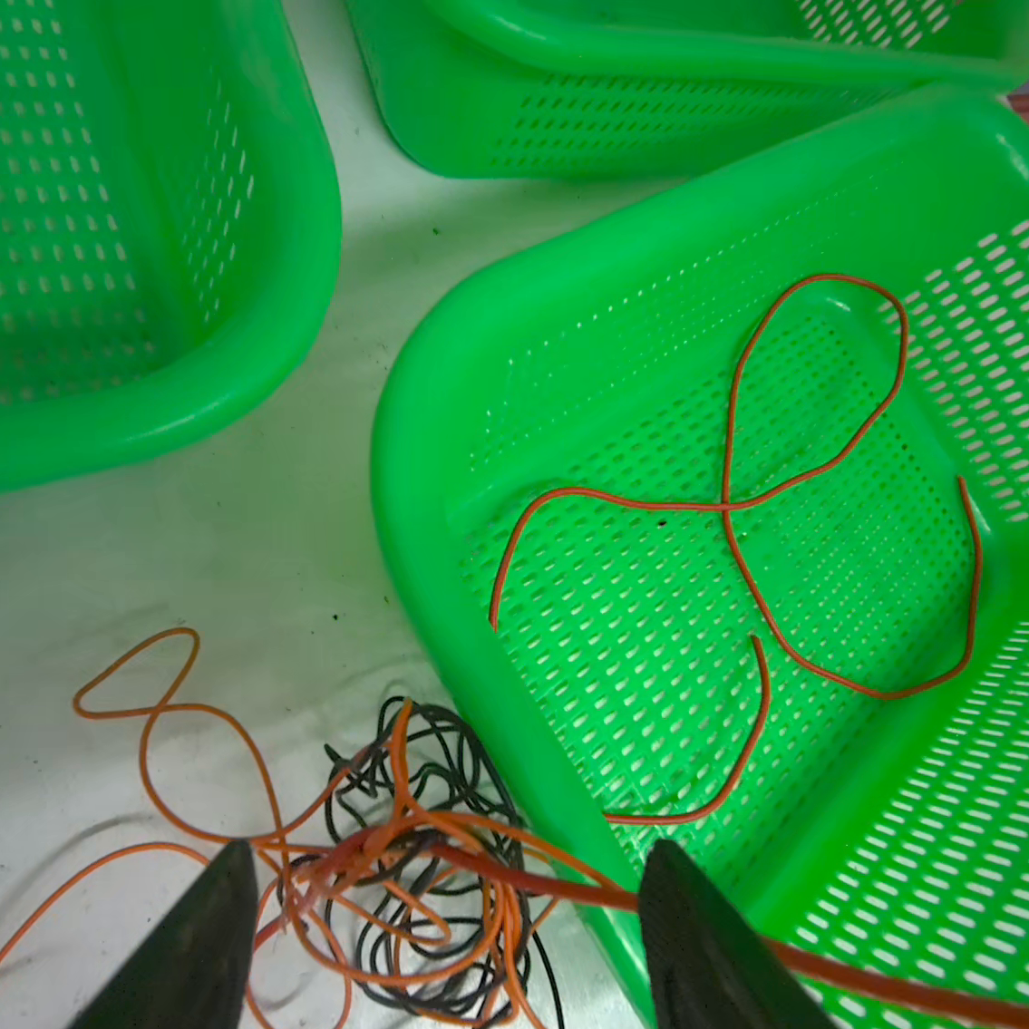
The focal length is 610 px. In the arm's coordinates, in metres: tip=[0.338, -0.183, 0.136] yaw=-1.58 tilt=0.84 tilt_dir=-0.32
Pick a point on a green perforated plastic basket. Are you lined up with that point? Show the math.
Green perforated plastic basket: pixel (689, 115)
Spot straight below the gripper: (326, 815)
Error right in the picture ≈ 0.130 m
Error up in the picture ≈ 0.261 m
Picture right, in the arm's axes = (cos(yaw), sin(yaw)) = (cos(-1.58), sin(-1.58)) = (-0.009, -1.000)
Picture up, in the arm's axes = (-sin(yaw), cos(yaw)) = (1.000, -0.009)
Move = error right * picture right + error up * picture up = 0.130 * (-0.009, -1.000) + 0.261 * (1.000, -0.009) = (0.260, -0.132) m
Target = tip + move = (0.338, -0.183) + (0.260, -0.132) = (0.598, -0.315) m
Distance to move = sqrt(0.260^2 + (-0.132)^2) = 0.292 m
Lined up (within 0.02 m)? 0.292 >= 0.02, so no
